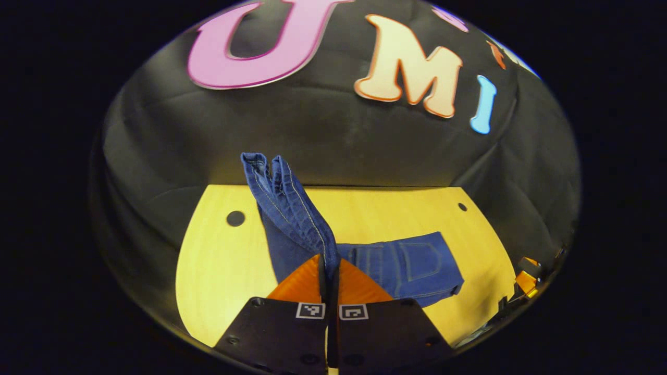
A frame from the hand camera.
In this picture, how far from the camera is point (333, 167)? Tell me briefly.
Point (333, 167) lies at roughly 17.2 inches from the camera.
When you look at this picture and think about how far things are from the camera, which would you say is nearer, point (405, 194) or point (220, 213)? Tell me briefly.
Depth-wise, of point (405, 194) and point (220, 213), the nearer is point (220, 213).
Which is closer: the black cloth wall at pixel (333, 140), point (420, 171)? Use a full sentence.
In this photo, of the black cloth wall at pixel (333, 140) and point (420, 171), the one closer to the camera is the black cloth wall at pixel (333, 140).
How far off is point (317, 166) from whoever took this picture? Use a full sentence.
As far as I can tell, point (317, 166) is 16.7 inches from the camera.
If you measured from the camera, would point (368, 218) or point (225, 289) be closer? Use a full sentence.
Of point (368, 218) and point (225, 289), the camera is closer to point (225, 289).
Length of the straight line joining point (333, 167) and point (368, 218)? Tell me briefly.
Point (333, 167) and point (368, 218) sit about 7.2 inches from each other.
